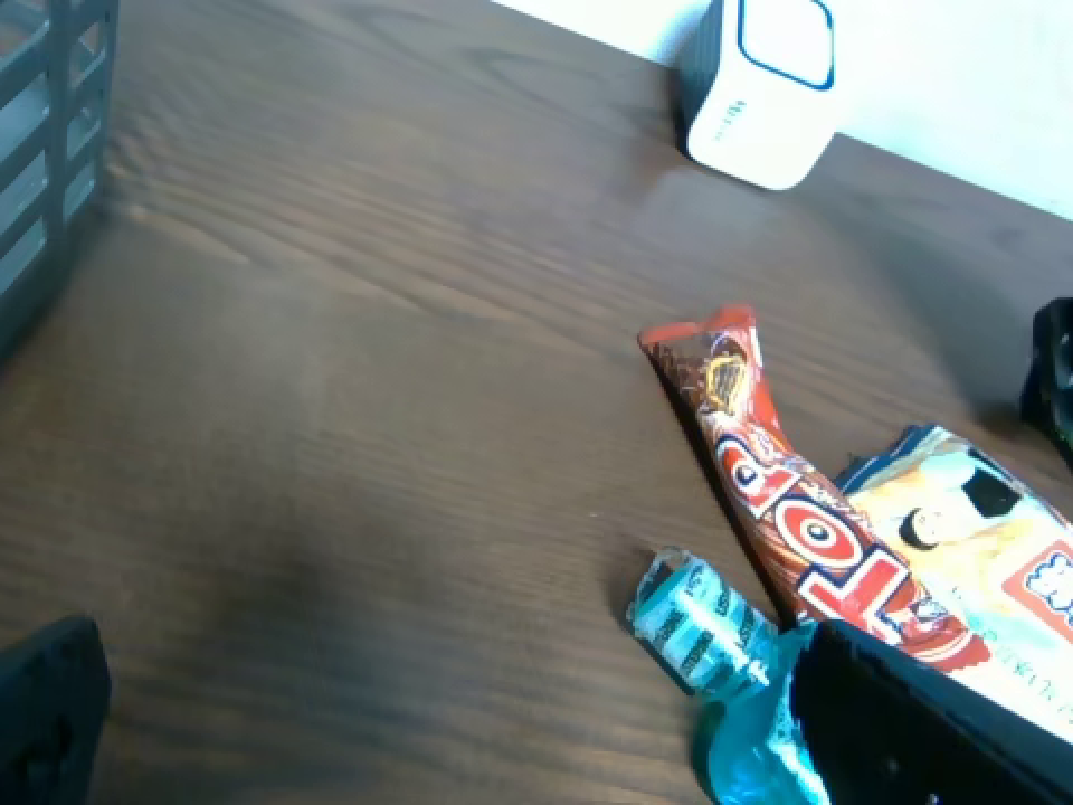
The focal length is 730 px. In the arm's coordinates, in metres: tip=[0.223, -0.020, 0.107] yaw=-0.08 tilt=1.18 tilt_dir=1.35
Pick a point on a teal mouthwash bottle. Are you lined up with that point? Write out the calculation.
Teal mouthwash bottle: pixel (711, 638)
Where the gripper would land if it went straight down: below the picture
Error right in the picture ≈ 0.118 m
Error up in the picture ≈ 0.054 m
Picture right, in the arm's axes = (cos(yaw), sin(yaw)) = (cos(-0.08), sin(-0.08)) = (0.997, -0.080)
Picture up, in the arm's axes = (-sin(yaw), cos(yaw)) = (0.080, 0.997)
Move = error right * picture right + error up * picture up = 0.118 * (0.997, -0.080) + 0.054 * (0.080, 0.997) = (0.122, 0.044) m
Target = tip + move = (0.223, -0.020) + (0.122, 0.044) = (0.345, 0.024) m
Length of the move = sqrt(0.122^2 + 0.044^2) = 0.130 m
Lined up (within 0.02 m)? 0.130 >= 0.02, so no
